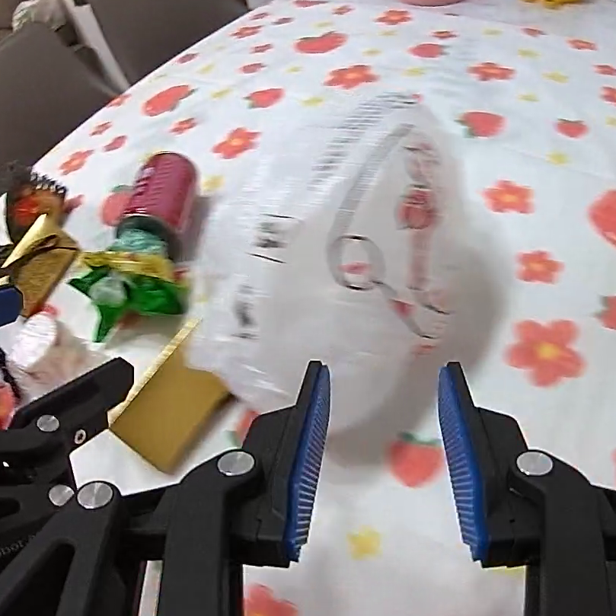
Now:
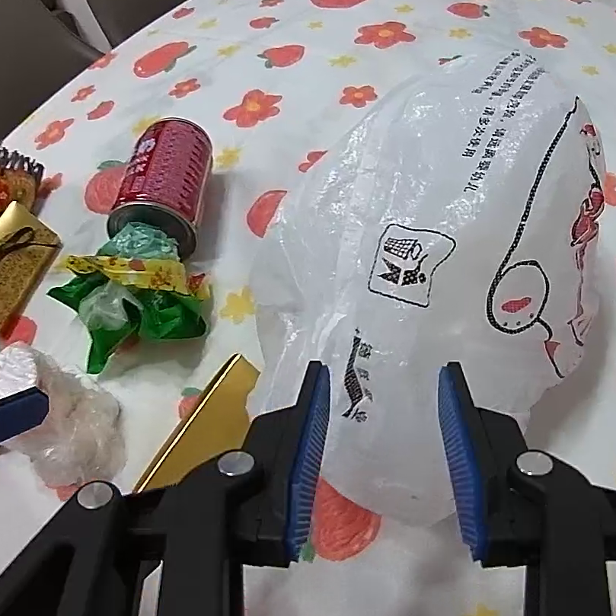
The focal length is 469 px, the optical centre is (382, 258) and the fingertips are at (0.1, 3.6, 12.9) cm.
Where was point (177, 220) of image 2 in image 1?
[167, 229]
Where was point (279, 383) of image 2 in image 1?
[208, 330]
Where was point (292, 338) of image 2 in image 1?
[216, 297]
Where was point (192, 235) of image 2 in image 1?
[178, 240]
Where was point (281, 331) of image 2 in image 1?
[212, 294]
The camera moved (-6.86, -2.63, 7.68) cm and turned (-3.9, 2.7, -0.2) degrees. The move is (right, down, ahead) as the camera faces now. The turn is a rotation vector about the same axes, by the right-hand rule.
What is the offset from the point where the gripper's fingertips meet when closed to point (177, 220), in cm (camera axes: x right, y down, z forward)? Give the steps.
Match in image 1: (167, 229)
Lens distortion: too large to triangulate
Estimated depth ≈ 26.9 cm
Right of the camera ≈ -12.6 cm
Down from the camera ≈ -2.3 cm
Offset = (right, down, depth) − fingertips = (-12.6, -2.3, 26.9) − (0.1, 3.6, 12.9) = (-12.7, -5.9, 14.0) cm
Between the fingers? no
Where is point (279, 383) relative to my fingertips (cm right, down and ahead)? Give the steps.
Match in image 1: (208, 330)
Lens distortion: too large to triangulate
Estimated depth ≈ 16.4 cm
Right of the camera ≈ -3.7 cm
Down from the camera ≈ 4.6 cm
Offset = (right, down, depth) − fingertips = (-3.7, 4.6, 16.4) − (0.1, 3.6, 12.9) = (-3.8, 1.0, 3.5) cm
Between the fingers? no
